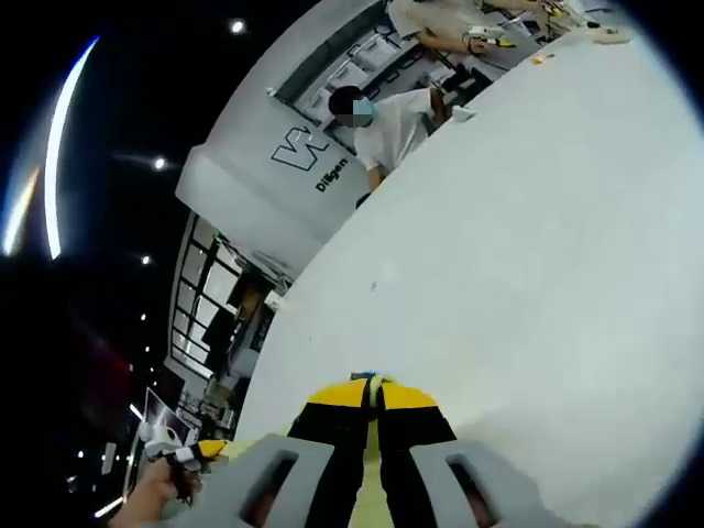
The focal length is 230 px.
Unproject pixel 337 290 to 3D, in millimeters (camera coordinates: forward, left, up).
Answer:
(401, 49, -23)

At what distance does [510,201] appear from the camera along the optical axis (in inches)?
8.24

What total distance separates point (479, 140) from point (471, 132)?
0.051 m

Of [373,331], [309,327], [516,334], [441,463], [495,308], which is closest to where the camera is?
[441,463]

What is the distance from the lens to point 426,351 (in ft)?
0.664

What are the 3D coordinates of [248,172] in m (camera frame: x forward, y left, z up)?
(1.982, 1.196, 1.080)

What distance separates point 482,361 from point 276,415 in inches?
13.64

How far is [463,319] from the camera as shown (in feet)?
0.627

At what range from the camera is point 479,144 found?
0.307 m

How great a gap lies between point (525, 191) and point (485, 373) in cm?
19.2

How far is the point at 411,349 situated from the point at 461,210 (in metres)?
0.178

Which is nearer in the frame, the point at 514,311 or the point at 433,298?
the point at 514,311

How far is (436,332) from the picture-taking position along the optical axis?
0.676ft

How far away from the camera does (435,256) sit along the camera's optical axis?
26.1cm

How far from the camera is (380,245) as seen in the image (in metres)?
0.374

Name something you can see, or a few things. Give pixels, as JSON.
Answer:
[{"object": "person", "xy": [386, 110]}]

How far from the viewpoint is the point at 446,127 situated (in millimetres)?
447

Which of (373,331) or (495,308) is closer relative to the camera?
(495,308)
